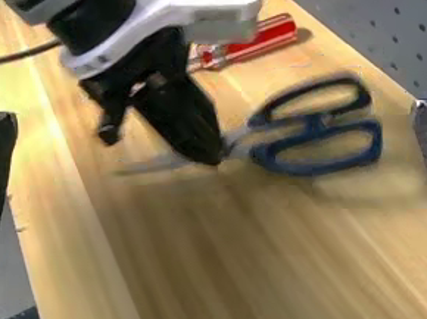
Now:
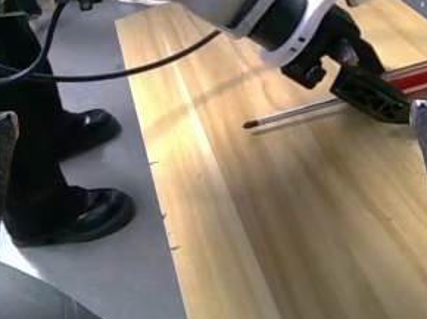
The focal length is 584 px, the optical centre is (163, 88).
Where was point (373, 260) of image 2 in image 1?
[213, 221]
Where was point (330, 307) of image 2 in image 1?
[174, 272]
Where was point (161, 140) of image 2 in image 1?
hidden
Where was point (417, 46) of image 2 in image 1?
hidden
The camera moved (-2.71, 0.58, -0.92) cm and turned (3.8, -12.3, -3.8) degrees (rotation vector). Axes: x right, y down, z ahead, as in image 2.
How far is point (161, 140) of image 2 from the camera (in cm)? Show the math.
In image 1: hidden, so can't triangulate
Depth ≈ 51.6 cm
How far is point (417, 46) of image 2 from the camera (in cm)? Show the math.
In image 1: hidden, so can't triangulate
Depth ≈ 53.4 cm
